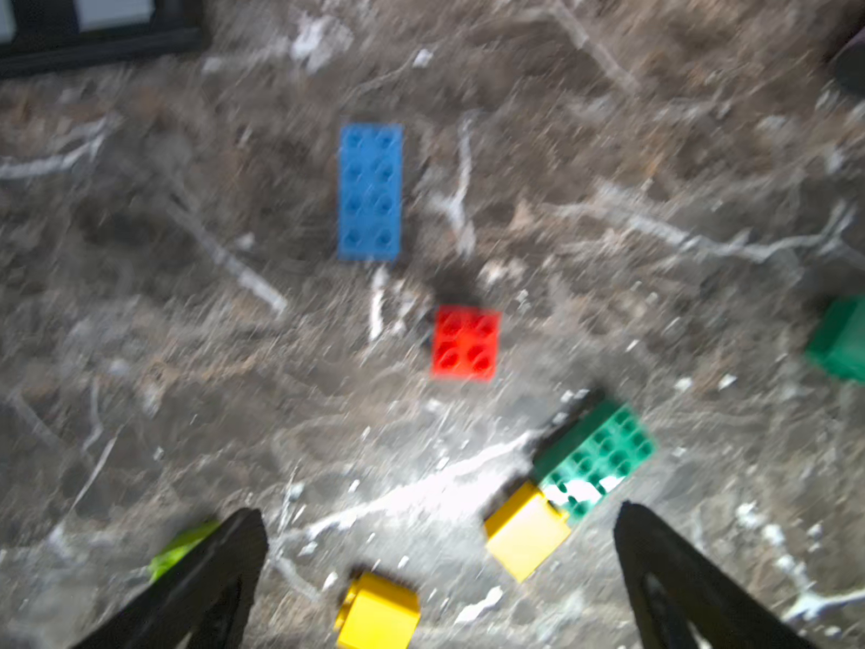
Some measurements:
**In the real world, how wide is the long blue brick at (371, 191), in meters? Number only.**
0.033

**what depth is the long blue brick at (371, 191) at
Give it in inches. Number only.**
7.6

